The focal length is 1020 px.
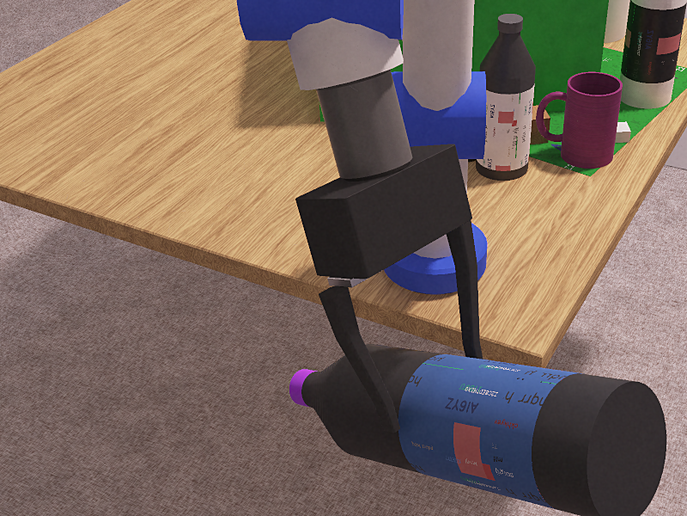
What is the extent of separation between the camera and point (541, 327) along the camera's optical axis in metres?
1.088

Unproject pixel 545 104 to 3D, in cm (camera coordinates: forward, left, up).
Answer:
(133.0, -26.4, 20.0)

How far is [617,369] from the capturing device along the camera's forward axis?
2.096 m

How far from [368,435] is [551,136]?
2.411 feet

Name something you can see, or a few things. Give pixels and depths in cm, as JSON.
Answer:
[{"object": "mug", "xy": [586, 119], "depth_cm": 130.2}, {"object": "bottle", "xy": [501, 427], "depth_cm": 64.1}]

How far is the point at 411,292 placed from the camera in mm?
1145

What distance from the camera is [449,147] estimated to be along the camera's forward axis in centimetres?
69.6

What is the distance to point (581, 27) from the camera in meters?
1.398

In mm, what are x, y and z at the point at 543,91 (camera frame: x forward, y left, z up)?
(1455, -286, 238)

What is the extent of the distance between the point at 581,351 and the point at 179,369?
0.850 m

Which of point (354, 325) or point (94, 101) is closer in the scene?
point (354, 325)

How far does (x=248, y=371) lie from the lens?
7.014 ft

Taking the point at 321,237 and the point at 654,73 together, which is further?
the point at 654,73

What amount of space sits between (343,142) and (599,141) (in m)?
0.742

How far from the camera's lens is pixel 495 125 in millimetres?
1285

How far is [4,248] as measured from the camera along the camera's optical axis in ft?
8.345

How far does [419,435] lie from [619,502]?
0.141m

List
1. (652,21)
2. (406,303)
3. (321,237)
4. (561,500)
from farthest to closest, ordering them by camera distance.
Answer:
(652,21)
(406,303)
(321,237)
(561,500)
